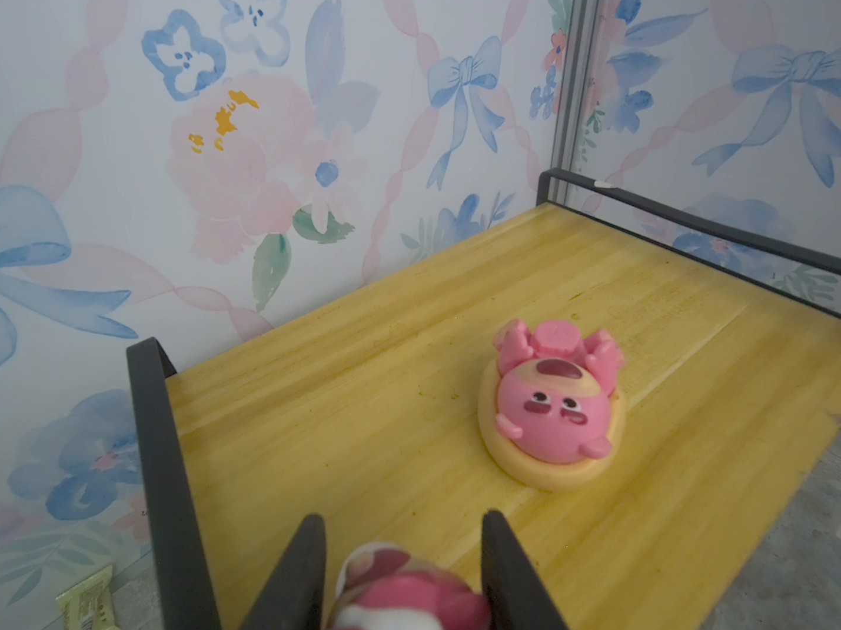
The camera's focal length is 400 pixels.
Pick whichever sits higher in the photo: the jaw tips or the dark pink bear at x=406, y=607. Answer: the jaw tips
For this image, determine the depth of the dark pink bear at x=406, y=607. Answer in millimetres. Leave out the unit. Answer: 66
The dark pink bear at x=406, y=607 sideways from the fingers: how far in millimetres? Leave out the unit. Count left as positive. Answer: -2
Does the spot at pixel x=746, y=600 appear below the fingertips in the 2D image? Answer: yes
